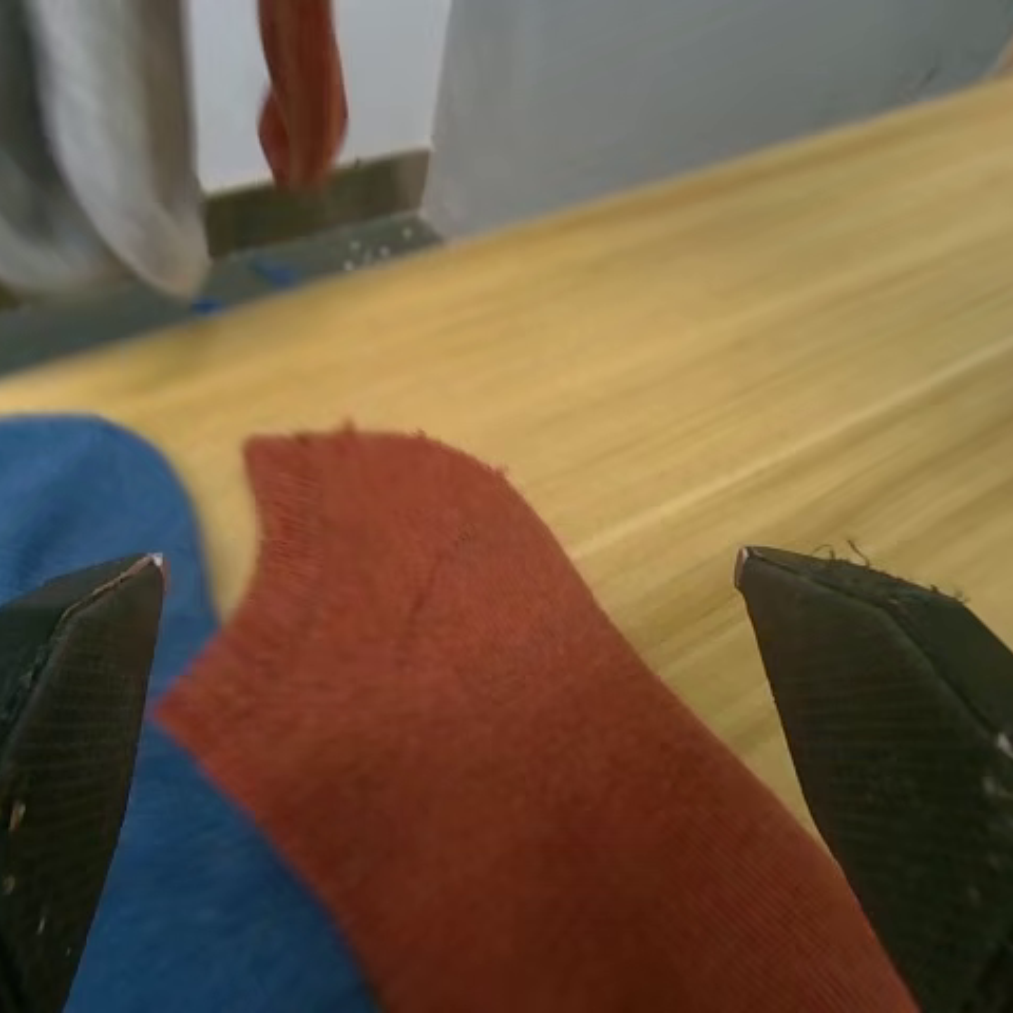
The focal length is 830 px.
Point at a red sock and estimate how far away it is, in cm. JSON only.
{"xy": [524, 832], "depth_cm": 13.9}
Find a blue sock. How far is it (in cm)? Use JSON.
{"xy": [13, 505], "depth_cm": 17.0}
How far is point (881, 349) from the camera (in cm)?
21.2
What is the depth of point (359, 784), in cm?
14.4
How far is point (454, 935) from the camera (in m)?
0.131
